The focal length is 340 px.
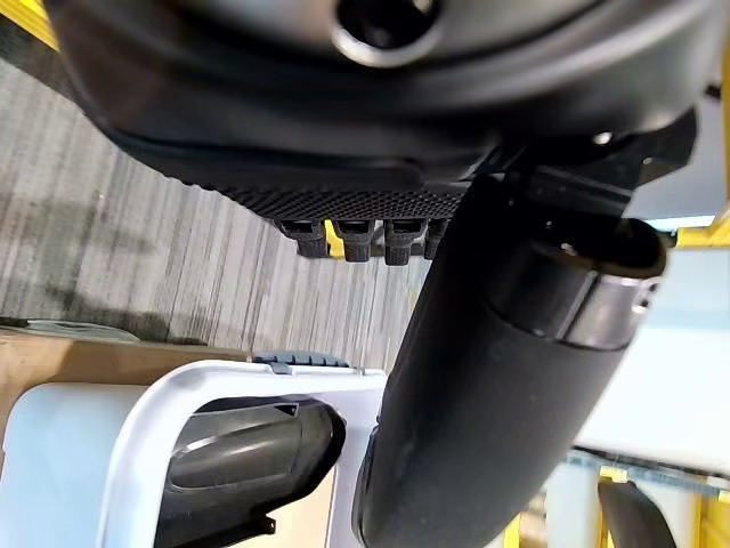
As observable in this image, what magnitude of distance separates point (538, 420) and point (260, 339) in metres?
0.943

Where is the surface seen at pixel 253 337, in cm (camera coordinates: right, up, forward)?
(-33.8, -13.3, 90.8)

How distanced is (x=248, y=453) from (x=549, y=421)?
0.421 metres

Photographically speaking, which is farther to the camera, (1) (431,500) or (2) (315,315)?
(2) (315,315)

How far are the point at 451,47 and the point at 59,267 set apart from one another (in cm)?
72.1

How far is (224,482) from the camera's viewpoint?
0.380 meters

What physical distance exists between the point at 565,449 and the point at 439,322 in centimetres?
3.9

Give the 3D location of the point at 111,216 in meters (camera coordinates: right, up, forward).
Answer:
(-0.477, 0.124, 0.605)

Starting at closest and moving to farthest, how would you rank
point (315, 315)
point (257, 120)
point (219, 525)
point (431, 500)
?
point (257, 120) < point (431, 500) < point (219, 525) < point (315, 315)

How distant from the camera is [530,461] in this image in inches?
2.78

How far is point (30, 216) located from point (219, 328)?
1.296ft

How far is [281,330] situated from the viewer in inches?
39.37

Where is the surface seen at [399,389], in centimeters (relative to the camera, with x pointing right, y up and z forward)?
(0.4, -2.4, 7.9)

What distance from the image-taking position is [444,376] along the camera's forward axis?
0.067 m

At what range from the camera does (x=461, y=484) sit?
7.5 centimetres

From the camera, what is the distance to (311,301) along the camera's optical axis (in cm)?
112.6

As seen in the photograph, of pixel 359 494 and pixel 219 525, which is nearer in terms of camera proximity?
pixel 359 494

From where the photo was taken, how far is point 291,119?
0.170 ft

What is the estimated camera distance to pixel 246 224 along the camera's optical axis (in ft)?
2.876

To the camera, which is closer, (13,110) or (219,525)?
(219,525)

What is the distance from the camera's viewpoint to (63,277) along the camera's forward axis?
1.798ft

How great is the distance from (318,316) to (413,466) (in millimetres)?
1109

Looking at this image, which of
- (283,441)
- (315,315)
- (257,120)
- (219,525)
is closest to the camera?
(257,120)
